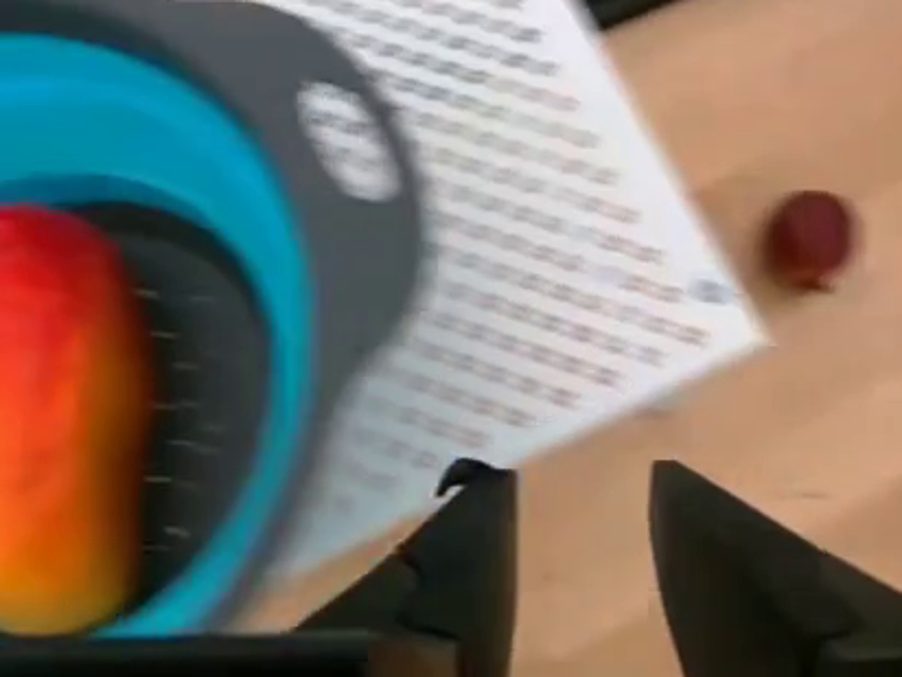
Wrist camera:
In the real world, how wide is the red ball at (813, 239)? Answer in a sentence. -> My estimate is 4.6cm.
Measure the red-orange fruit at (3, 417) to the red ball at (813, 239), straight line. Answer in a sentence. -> It comes to 33.5cm.
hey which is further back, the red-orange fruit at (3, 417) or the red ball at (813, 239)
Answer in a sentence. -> The red ball is the more distant one.
